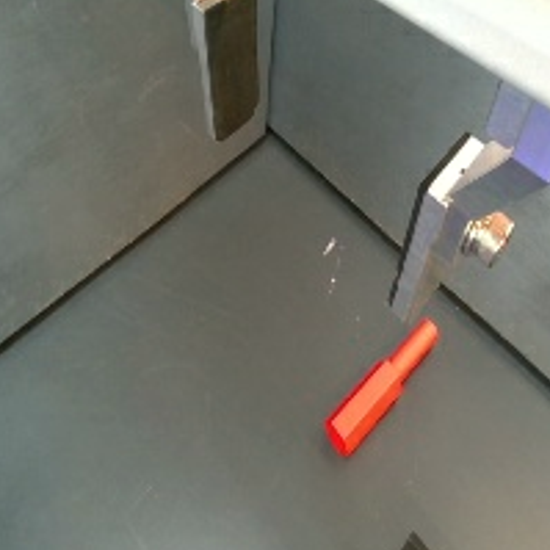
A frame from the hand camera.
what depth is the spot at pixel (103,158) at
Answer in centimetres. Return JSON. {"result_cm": 35.8}
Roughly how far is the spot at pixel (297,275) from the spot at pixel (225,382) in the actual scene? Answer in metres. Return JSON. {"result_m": 0.093}
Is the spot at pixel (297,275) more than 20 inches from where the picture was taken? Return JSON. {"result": false}
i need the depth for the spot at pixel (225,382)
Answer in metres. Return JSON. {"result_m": 0.316}
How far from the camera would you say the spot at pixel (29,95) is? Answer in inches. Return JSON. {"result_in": 12.9}
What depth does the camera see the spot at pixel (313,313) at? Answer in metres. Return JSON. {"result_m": 0.343}
